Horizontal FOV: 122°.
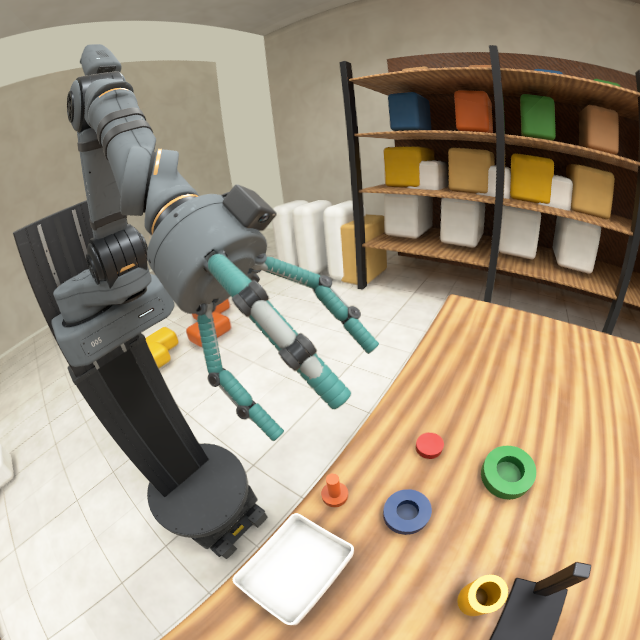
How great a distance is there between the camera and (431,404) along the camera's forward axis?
23.27 inches

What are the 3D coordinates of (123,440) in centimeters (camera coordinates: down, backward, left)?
(38.4, -76.5, 62.7)

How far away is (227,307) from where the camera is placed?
2762 millimetres

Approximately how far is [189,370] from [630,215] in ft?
13.57

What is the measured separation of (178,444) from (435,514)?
0.92 m

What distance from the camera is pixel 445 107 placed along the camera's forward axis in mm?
2302

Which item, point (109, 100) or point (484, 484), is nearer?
point (109, 100)

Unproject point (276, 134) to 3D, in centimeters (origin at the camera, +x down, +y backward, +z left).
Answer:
(-278.6, -390.4, 65.3)

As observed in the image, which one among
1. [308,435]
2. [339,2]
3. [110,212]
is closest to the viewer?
[110,212]

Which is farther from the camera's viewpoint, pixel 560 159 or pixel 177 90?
pixel 177 90

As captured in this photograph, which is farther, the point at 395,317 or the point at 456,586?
the point at 395,317

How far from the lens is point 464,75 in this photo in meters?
1.54

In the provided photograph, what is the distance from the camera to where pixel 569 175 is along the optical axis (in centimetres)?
166.7

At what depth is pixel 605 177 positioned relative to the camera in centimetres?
132.4

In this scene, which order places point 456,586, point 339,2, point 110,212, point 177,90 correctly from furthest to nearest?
point 177,90, point 339,2, point 110,212, point 456,586

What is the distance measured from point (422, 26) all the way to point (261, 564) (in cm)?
416.1

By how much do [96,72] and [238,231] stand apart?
0.71 metres

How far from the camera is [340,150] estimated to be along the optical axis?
350.1cm

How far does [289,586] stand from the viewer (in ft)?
1.00

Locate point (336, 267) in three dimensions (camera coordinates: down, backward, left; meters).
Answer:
(-0.525, -2.980, -0.165)

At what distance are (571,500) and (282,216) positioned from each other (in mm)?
3220

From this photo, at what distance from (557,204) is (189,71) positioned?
5.77m

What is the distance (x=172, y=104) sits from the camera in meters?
3.74
